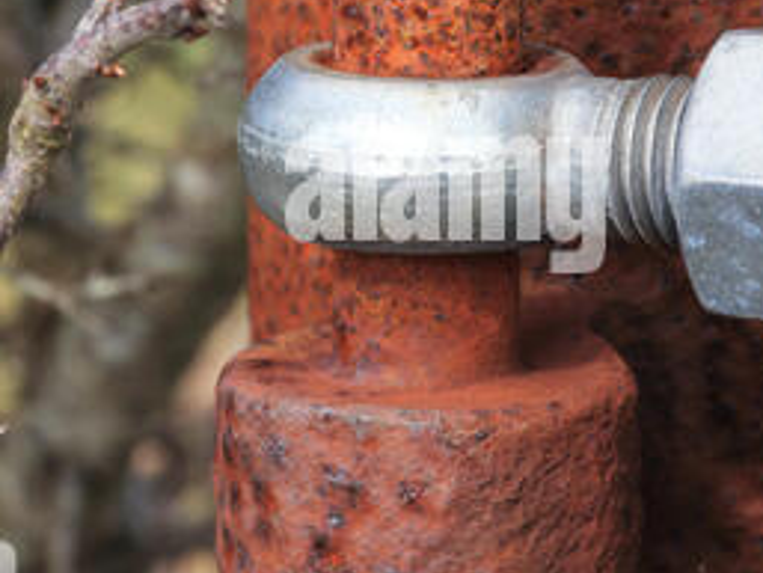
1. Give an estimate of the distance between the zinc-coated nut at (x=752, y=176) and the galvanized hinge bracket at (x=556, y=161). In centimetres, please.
approx 2.6 cm
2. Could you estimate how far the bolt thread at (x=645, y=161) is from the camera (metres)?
Somewhere near 0.376 m.
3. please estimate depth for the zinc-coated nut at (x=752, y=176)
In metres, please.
Somewhere near 0.358 m.
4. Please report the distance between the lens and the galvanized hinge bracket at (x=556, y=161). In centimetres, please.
Roughly 37.4 cm.
